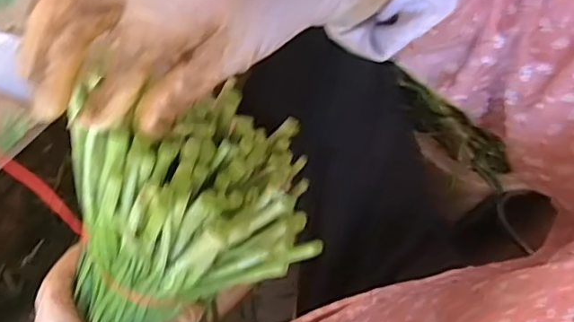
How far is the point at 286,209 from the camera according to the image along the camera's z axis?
264 mm

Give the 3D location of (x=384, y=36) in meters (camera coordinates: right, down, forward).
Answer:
(0.051, -0.071, 0.326)

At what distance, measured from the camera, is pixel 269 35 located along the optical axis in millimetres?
242

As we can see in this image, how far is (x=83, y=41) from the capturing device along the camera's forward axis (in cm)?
20.7

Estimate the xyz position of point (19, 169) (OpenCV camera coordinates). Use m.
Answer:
(-0.148, 0.005, 0.276)

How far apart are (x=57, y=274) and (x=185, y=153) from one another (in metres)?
0.163

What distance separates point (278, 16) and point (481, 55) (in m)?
0.200

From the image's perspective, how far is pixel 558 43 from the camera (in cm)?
37.3

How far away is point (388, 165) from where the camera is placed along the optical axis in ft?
2.300

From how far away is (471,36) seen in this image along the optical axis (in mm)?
389

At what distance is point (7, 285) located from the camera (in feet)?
2.653

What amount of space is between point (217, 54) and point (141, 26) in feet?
0.130

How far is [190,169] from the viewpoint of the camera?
0.804 ft

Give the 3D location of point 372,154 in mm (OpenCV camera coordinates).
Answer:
(96, -8, 697)

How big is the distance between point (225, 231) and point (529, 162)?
0.242 meters

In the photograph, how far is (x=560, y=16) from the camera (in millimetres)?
366
